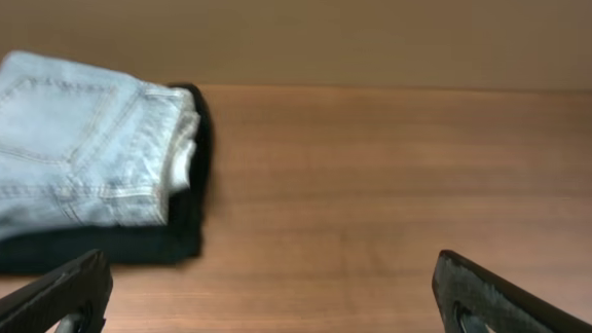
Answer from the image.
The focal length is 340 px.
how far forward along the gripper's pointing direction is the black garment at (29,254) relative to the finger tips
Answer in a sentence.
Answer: Along the gripper's pointing direction, the black garment at (29,254) lies ahead of the fingertips by 15.3 cm.
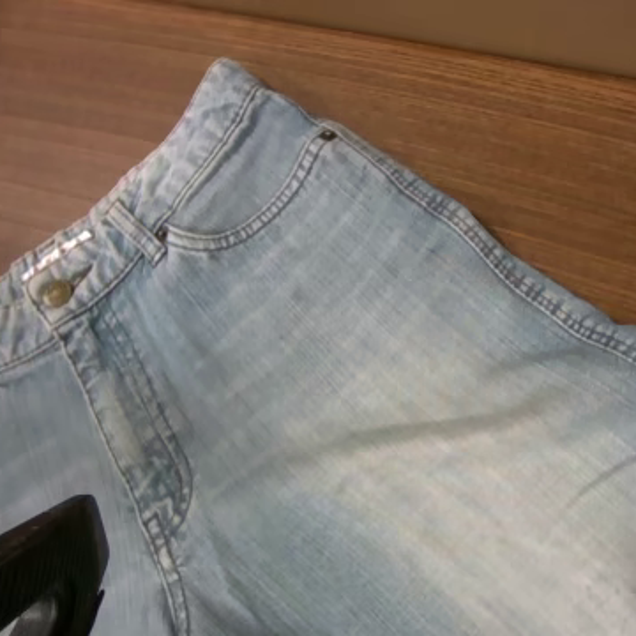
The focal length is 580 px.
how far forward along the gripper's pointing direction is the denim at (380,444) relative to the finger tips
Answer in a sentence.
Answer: Along the gripper's pointing direction, the denim at (380,444) lies ahead of the fingertips by 16.8 cm.
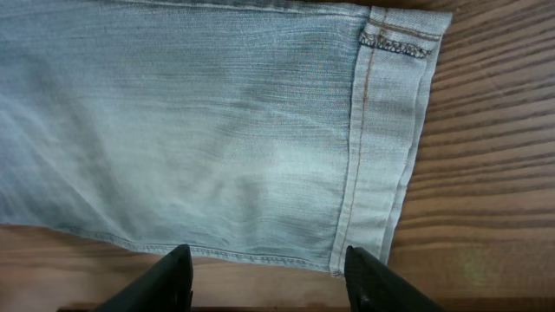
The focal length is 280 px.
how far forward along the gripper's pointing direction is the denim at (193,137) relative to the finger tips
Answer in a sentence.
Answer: Along the gripper's pointing direction, the denim at (193,137) lies ahead of the fingertips by 11.9 cm.
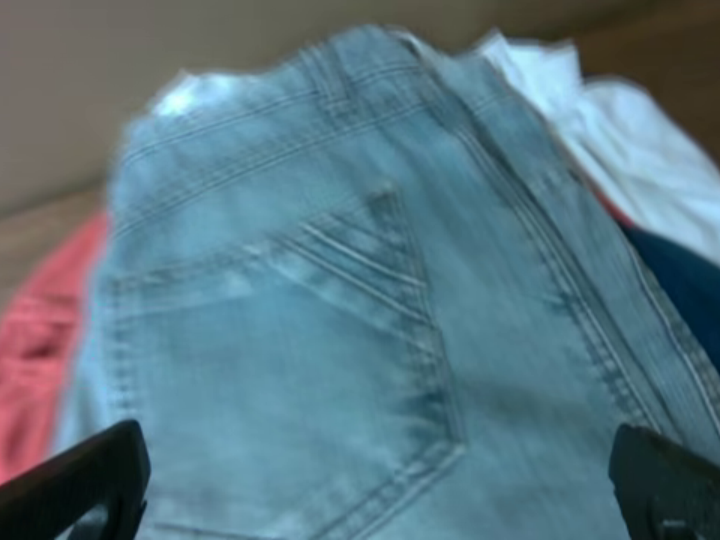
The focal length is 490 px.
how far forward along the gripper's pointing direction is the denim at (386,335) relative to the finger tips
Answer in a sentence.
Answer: Along the gripper's pointing direction, the denim at (386,335) lies ahead of the fingertips by 8.5 cm.
